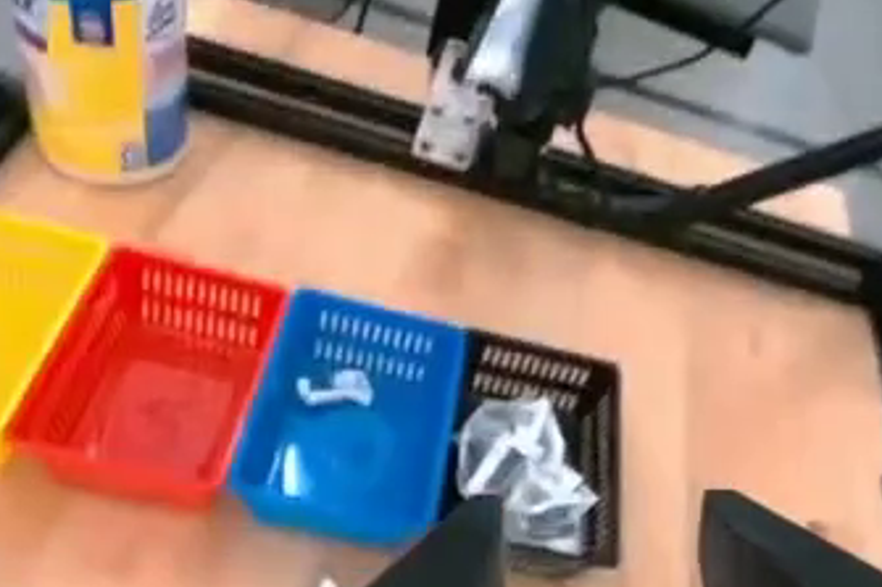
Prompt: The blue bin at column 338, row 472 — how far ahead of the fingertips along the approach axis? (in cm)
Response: 38.3 centimeters.

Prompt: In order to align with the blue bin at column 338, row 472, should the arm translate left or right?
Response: Left.

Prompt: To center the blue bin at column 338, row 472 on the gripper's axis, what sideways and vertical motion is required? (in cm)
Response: Left 12.3 centimeters and down 18.6 centimeters.

